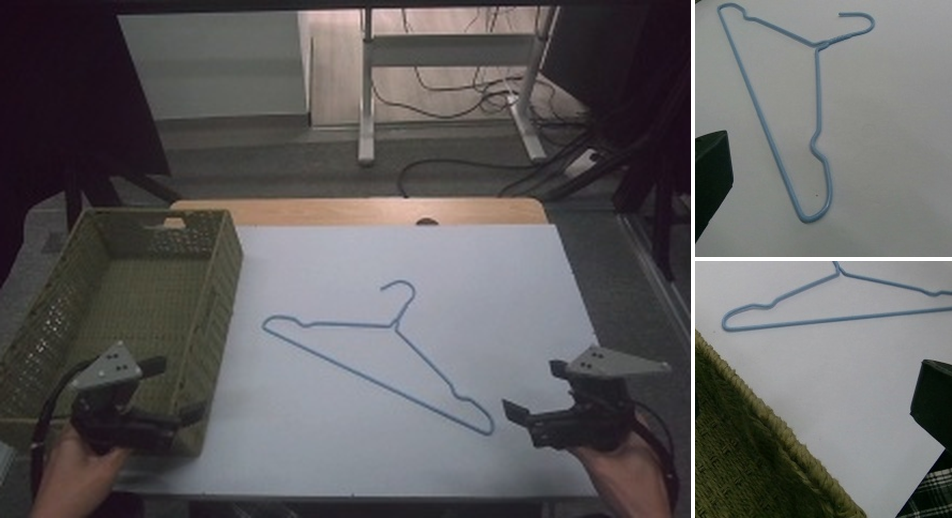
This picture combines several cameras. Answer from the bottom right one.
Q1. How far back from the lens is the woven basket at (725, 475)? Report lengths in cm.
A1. approximately 18.4 centimeters

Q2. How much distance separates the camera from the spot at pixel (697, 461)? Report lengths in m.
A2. approximately 0.183 meters

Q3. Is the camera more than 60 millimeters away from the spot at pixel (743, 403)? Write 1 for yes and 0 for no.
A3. 1

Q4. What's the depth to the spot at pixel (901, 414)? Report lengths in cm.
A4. approximately 26.3 centimeters

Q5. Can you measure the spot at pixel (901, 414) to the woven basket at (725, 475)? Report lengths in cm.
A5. approximately 18.7 centimeters

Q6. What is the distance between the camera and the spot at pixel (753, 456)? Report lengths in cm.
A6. approximately 19.7 centimeters

